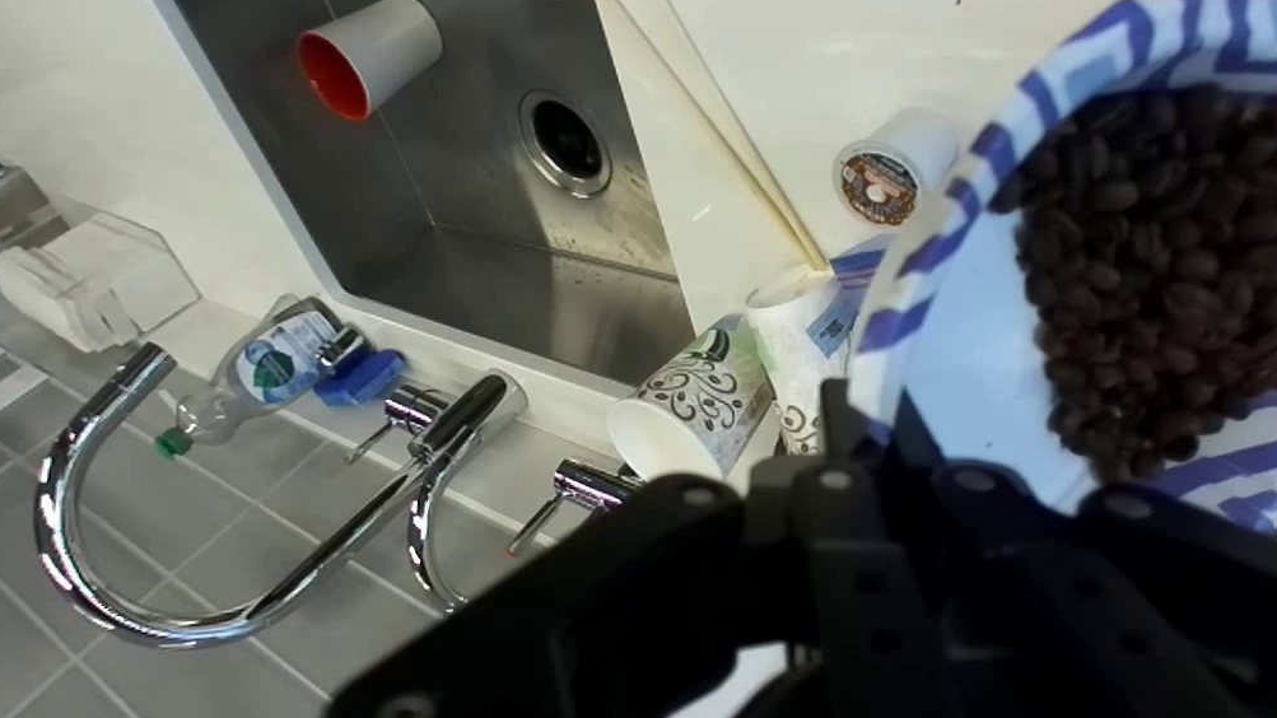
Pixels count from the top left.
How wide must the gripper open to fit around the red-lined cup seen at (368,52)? 8.1 centimetres
